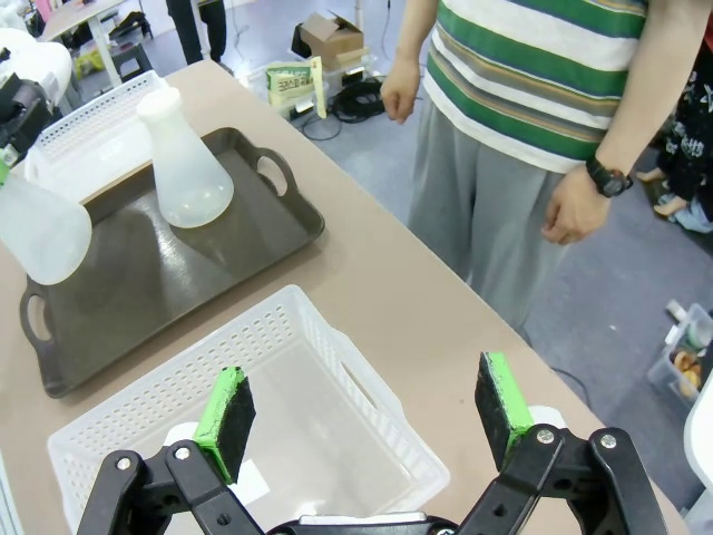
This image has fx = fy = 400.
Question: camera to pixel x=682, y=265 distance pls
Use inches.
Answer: Maybe 55.2 inches.

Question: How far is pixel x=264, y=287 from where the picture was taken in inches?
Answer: Its depth is about 17.6 inches.

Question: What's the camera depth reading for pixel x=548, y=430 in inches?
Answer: Depth: 3.4 inches.

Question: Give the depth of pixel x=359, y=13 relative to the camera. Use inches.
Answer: I'd estimate 81.1 inches.

